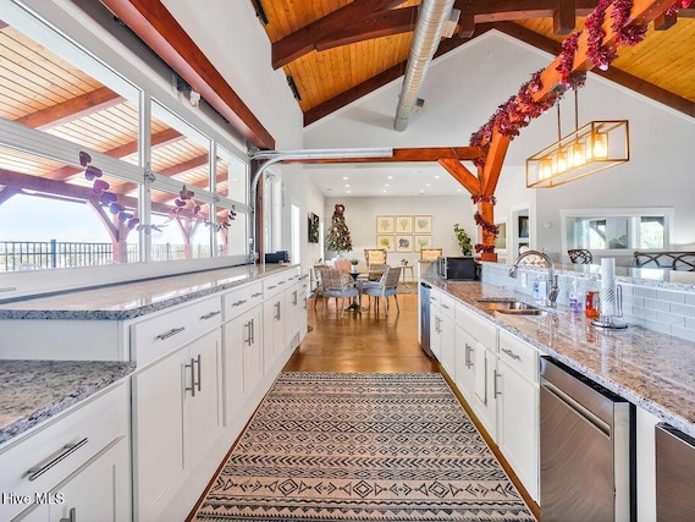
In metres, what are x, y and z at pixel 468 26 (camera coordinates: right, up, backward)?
(1.64, 3.19, -4.82)

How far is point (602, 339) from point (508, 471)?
94 cm

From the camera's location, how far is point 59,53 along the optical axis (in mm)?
1639

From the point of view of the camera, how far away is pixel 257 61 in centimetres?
388

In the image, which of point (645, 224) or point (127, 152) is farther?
point (645, 224)

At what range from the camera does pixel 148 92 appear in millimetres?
2215

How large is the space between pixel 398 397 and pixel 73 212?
2.44m

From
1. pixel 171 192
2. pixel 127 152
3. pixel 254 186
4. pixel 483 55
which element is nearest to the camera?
pixel 127 152

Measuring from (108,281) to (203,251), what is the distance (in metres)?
1.25

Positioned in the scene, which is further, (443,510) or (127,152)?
(127,152)

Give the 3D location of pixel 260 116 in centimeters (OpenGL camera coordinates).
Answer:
(-100, 166, -404)

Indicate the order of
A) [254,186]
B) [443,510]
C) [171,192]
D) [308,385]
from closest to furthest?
1. [443,510]
2. [171,192]
3. [308,385]
4. [254,186]

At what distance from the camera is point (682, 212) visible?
701 cm

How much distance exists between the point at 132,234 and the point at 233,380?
3.48 feet

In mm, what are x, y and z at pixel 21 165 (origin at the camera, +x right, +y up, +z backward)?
(-1326, 387, -1409)

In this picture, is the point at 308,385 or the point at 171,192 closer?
the point at 171,192

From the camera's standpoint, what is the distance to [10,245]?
1352mm

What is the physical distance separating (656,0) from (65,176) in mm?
3320

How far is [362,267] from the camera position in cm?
1192

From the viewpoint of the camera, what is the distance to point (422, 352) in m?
3.95

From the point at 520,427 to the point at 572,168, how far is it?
3.45 m

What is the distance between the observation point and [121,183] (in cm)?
203

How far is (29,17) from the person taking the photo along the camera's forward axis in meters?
1.47
